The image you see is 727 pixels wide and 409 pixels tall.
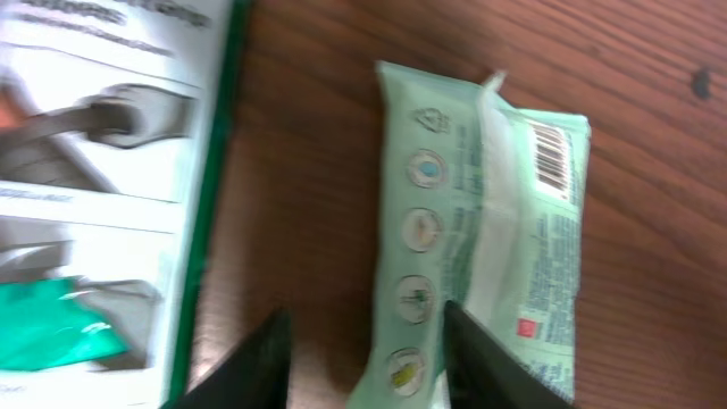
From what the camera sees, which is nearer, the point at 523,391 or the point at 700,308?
the point at 523,391

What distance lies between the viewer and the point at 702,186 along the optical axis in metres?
0.160

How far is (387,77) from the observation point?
13.9 centimetres

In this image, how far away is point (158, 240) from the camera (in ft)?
0.354

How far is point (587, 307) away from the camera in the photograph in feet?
0.471

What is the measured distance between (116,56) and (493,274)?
0.139m

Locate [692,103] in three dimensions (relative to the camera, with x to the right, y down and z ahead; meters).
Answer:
(0.150, -0.045, 0.165)

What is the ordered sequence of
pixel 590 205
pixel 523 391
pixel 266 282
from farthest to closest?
pixel 590 205
pixel 266 282
pixel 523 391

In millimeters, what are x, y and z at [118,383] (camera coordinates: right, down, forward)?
(-66, 49, 99)

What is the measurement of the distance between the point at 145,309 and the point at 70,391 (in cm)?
2.6

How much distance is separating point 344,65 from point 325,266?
0.246 feet

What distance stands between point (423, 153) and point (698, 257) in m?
0.131

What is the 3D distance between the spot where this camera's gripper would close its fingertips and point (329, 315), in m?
0.033

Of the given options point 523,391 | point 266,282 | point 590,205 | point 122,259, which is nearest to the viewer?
point 523,391

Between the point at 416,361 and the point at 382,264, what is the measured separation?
0.033 m

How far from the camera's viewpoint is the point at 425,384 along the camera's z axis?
0.113m

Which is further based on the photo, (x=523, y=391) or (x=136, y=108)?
(x=136, y=108)

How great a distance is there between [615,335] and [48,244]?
0.640 feet

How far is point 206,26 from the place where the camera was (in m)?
0.122

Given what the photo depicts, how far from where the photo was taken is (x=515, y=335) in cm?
12.3

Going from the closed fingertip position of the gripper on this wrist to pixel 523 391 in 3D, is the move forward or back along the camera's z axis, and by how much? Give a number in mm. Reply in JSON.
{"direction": "back", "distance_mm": 39}

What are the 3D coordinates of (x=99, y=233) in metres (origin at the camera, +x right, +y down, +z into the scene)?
(-0.073, 0.009, 0.103)

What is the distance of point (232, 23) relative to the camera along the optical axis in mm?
127

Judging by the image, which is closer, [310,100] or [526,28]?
[310,100]

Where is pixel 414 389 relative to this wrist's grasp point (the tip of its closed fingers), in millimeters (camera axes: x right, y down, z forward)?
(17, 22, 18)

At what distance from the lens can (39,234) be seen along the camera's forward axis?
0.324 ft

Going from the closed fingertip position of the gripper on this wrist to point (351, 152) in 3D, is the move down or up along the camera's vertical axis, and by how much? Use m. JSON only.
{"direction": "up", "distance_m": 0.053}
